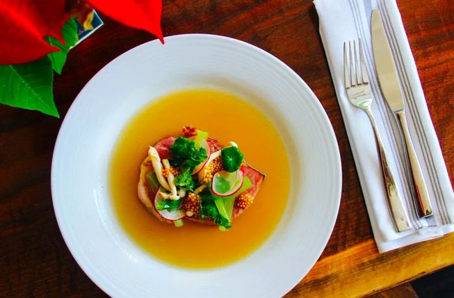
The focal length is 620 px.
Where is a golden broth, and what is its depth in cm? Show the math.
Position in the image: (224, 129)
Edges: (183, 265), (216, 91)
Span in pixels = √((216 - 183)² + (265 - 91)²) = 177 px
Physical span ≈ 18.8 cm
Depth = focal length · physical span / span in pixels = 620 · 18.8 / 177 = 65.9 cm
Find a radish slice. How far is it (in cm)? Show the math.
Position in the image: (207, 155)
Edges: (198, 172), (204, 138)
Span in pixels = √((204 - 198)² + (172 - 138)²) = 35 px
Physical span ≈ 3.6 cm
Depth = focal length · physical span / span in pixels = 620 · 3.6 / 35 = 63.8 cm
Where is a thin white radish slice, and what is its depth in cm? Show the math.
Position in the image: (226, 183)
Edges: (211, 188), (243, 177)
Span in pixels = √((243 - 211)² + (188 - 177)²) = 34 px
Physical span ≈ 3.4 cm
Depth = focal length · physical span / span in pixels = 620 · 3.4 / 34 = 62.0 cm
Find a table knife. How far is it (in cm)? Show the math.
Position in the image: (398, 109)
Edges: (373, 11), (427, 216)
Span in pixels = √((427 - 373)² + (216 - 11)²) = 212 px
Physical span ≈ 22.3 cm
Depth = focal length · physical span / span in pixels = 620 · 22.3 / 212 = 65.2 cm
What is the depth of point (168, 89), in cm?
65.6
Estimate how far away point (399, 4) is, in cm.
67.2
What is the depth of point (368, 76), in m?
0.66
